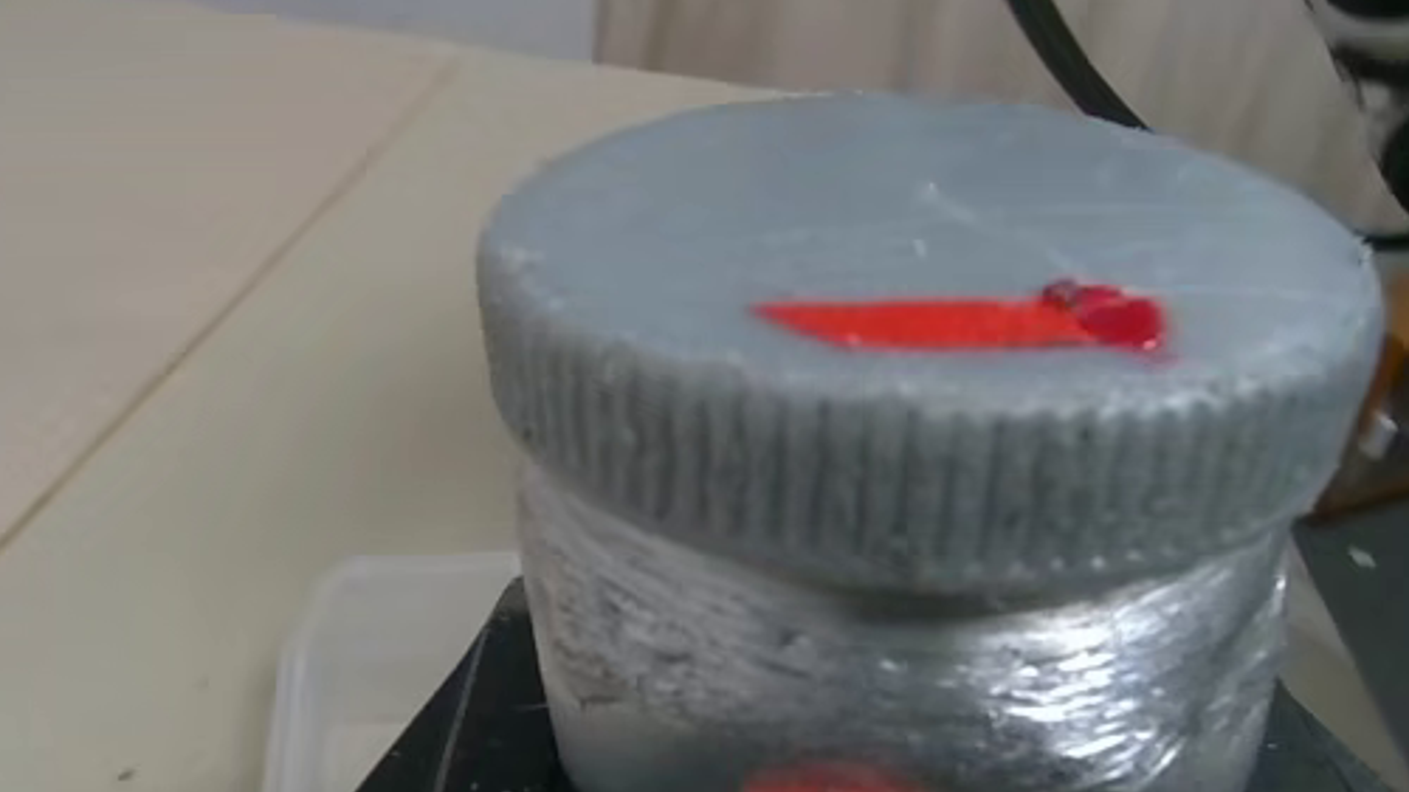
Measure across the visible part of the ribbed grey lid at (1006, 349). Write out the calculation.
Actual size: about 4.4 cm
Endpoints: (484, 315), (1367, 374)
Size in the image = sqrt((1367 - 484)^2 + (374 - 315)^2) = 885 px
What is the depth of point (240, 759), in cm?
24.7
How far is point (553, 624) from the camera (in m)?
0.061
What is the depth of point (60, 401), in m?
0.349
